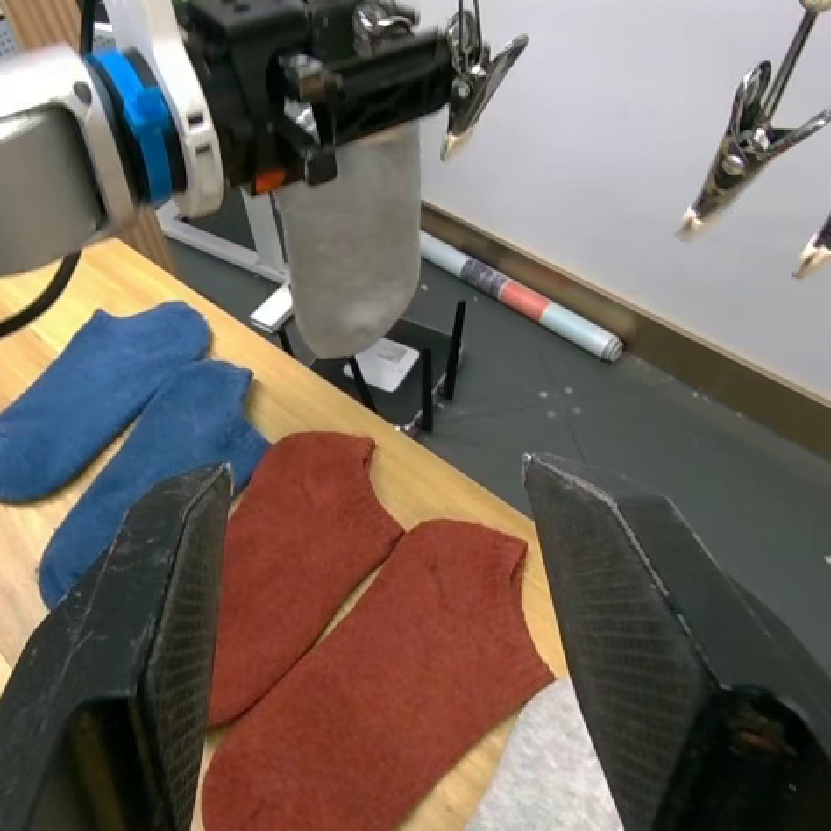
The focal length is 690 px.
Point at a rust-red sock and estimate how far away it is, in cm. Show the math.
Pixel: (433, 660)
Edge pixels: (319, 645), (451, 763)
Span in pixels = √((451 - 319)² + (763 - 645)²) = 177 px
Physical span ≈ 7.7 cm
Depth = focal length × physical span / span in pixels = 690 × 7.7 / 177 = 30.0 cm
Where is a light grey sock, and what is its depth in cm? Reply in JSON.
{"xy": [558, 756], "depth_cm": 28.8}
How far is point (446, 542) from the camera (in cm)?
34.6
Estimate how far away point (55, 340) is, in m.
0.499
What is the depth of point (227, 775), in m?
0.291
